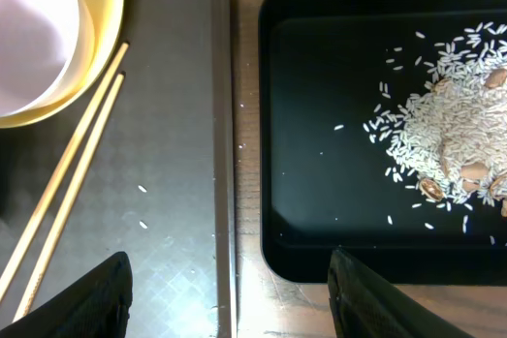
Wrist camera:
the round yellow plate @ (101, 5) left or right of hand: left
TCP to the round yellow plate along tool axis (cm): 17.5
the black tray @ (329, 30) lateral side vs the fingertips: right
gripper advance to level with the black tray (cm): 17.0
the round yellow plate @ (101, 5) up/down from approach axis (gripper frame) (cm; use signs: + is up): 8.1
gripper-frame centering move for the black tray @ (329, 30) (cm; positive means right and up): 7.4, 6.5
